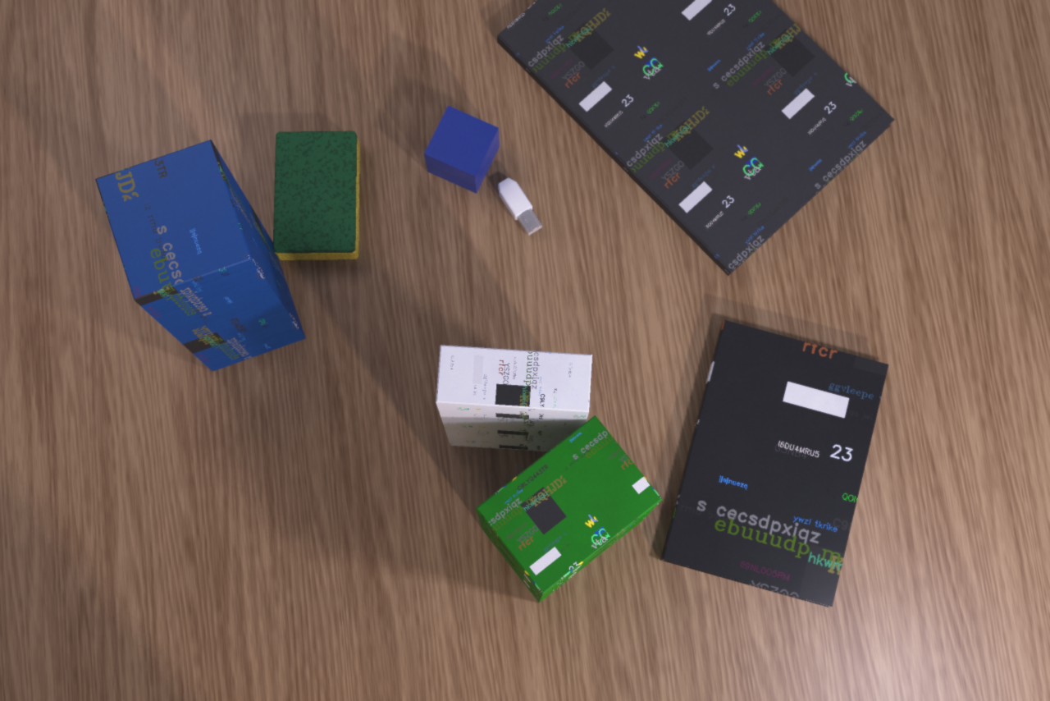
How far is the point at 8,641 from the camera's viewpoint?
3.304ft

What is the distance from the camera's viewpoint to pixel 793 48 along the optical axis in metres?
1.082

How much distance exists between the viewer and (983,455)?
1.035 meters

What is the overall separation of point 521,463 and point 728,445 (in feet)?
0.476

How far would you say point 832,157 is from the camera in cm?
106.5

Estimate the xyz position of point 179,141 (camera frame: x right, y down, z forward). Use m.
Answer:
(-0.255, -0.154, 1.080)

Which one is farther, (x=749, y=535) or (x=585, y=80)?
(x=585, y=80)

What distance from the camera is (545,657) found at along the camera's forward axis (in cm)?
100.6

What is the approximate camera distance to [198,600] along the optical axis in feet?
3.323

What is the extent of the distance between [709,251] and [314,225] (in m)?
0.283

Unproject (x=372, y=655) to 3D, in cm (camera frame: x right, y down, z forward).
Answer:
(-10.4, 20.9, 100.6)

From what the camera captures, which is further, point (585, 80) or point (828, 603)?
point (585, 80)

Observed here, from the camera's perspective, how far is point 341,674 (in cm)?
100.3

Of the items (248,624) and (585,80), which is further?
(585,80)

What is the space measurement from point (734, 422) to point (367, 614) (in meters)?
0.288

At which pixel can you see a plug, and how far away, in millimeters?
(518, 205), 1058 millimeters

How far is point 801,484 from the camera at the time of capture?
1.016 metres

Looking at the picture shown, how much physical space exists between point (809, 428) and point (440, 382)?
0.301 metres

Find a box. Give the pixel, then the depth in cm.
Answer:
[512, 396], 85.5 cm
